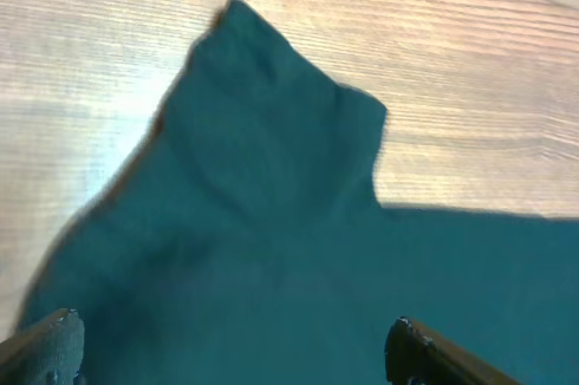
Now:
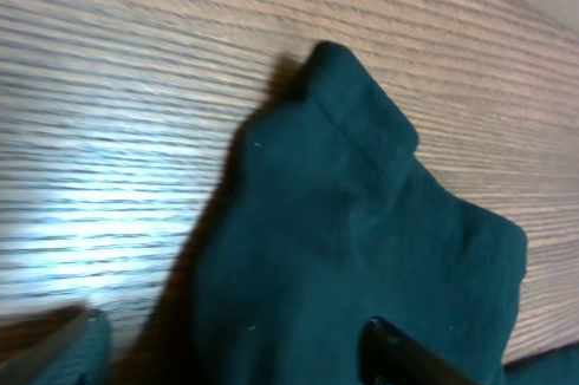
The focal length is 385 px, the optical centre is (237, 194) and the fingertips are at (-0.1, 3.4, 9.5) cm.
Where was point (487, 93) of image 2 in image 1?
[383, 28]
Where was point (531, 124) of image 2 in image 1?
[432, 49]
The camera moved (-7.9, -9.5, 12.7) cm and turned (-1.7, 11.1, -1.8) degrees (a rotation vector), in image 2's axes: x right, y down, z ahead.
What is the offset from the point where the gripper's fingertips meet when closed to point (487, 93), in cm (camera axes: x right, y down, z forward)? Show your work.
Same point in image 1: (383, 28)
Lens distortion: small
With the camera's turn undone = (383, 28) rotated by (1.7, -11.1, 1.8) degrees = (309, 27)
Shift in x = 309 - 487 = -178 px
Pixels from centre = 309 - 237 = 72 px
Depth = (focal length * move right - pixels from centre * move ahead) / shift = (385 * (-7.9) - 72 * 12.7) / (-178) = (-3041.5 - 914.4) / (-178) = -3955.9 / (-178) = 22.2 cm
Right of the camera: about 14.6 cm
Down from the camera: about -5.9 cm
Offset = (right, down, depth) - fingertips = (14.6, -5.9, 22.2) - (-0.1, 3.4, 9.5) = (14.7, -9.3, 12.7) cm
Would the fingertips close on that exact spot? no
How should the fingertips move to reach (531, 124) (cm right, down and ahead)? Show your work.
Same point in image 1: (432, 49)
Lens distortion: small
With the camera's turn undone = (432, 49) rotated by (1.7, -11.1, 1.8) degrees = (351, 52)
Shift in x = 351 - 531 = -180 px
Pixels from centre = 351 - 237 = 114 px
Depth = (focal length * move right - pixels from centre * move ahead) / shift = (385 * (-7.9) - 114 * 12.7) / (-180) = (-3041.5 - 1447.8) / (-180) = -4489.3 / (-180) = 24.9 cm
Right of the camera: about 19.2 cm
Down from the camera: about -4.6 cm
Offset = (right, down, depth) - fingertips = (19.2, -4.6, 24.9) - (-0.1, 3.4, 9.5) = (19.3, -8.0, 15.4) cm
Would the fingertips close on that exact spot? no
